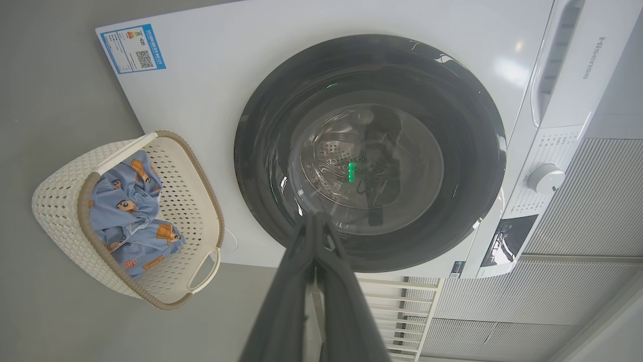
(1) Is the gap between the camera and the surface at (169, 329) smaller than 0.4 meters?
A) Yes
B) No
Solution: B
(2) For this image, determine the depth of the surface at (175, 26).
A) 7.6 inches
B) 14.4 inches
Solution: B
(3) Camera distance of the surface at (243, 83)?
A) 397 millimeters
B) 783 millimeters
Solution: A
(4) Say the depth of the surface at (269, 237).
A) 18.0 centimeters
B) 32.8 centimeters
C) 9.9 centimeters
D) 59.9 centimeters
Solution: D
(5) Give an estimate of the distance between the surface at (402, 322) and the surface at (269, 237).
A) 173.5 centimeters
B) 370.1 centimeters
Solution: A
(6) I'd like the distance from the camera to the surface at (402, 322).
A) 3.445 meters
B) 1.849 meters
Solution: B
